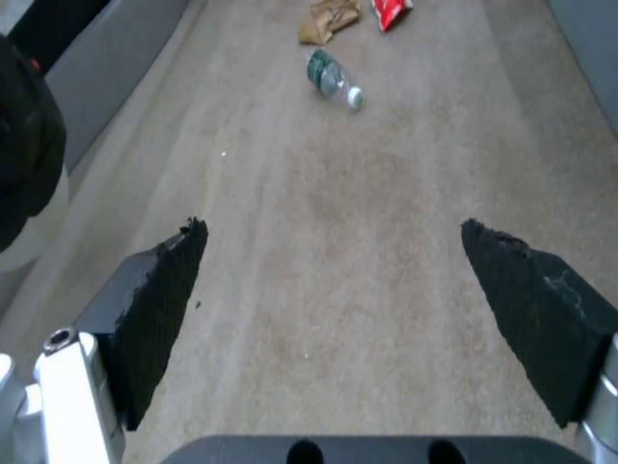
Where along the depth axis is pixel [241, 401], counting from the camera? (in cm) -> 45.0
Where along the depth axis is pixel [199, 24], counting from the camera? (in cm) -> 124.6
Where along the depth axis is pixel [501, 384], counting from the camera? (in cm) -> 36.4
